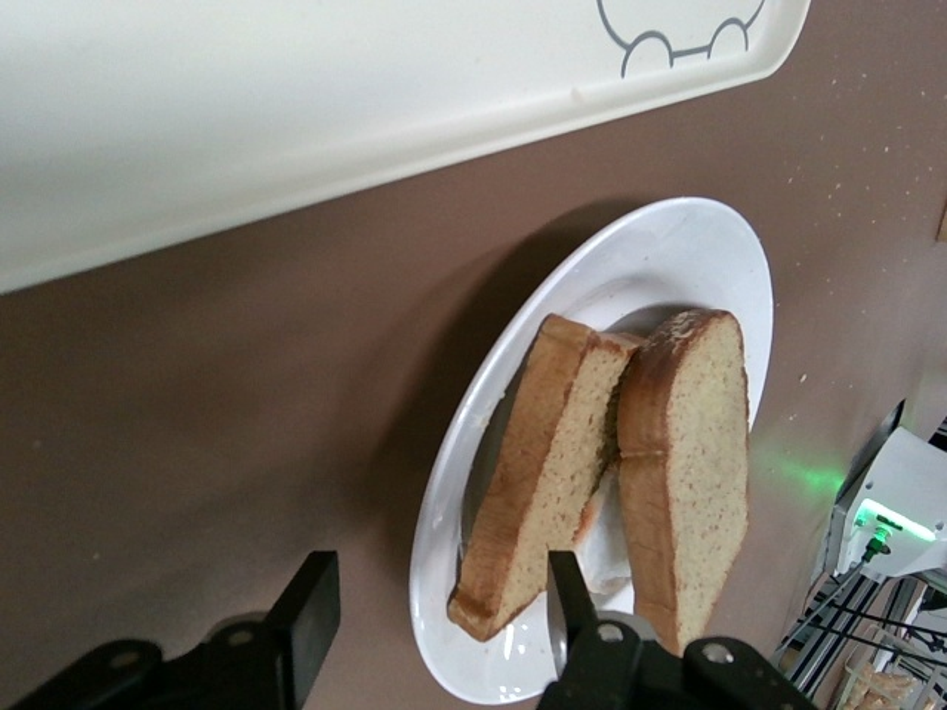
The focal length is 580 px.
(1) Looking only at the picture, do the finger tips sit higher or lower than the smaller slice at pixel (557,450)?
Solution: lower
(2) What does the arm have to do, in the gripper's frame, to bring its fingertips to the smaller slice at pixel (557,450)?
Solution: 3.5 centimetres to the right; 3.2 centimetres up; 2.0 centimetres forward
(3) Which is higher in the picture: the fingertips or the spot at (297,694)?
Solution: the fingertips
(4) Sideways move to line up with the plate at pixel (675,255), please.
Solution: 8.7 centimetres to the right
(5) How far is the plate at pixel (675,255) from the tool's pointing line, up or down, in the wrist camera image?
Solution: 9.8 centimetres up
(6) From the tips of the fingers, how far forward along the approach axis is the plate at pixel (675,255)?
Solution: 6.7 centimetres
